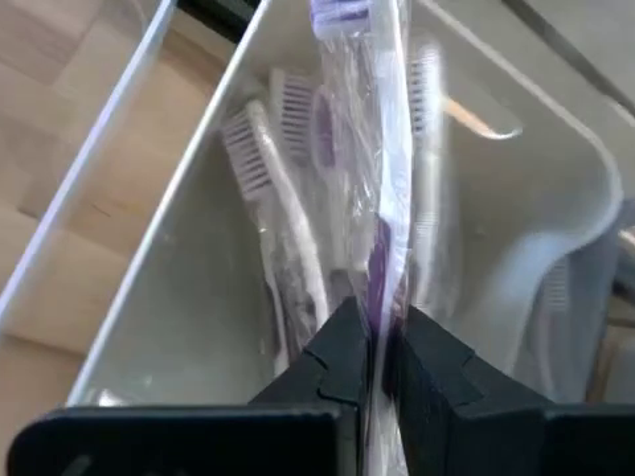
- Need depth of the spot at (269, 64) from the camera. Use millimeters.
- About 160 mm
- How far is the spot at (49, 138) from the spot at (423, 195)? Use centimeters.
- About 12.6 cm
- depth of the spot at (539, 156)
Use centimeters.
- About 15.8 cm
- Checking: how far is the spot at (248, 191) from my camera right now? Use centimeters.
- About 15.0 cm
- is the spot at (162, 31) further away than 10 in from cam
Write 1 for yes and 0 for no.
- 0
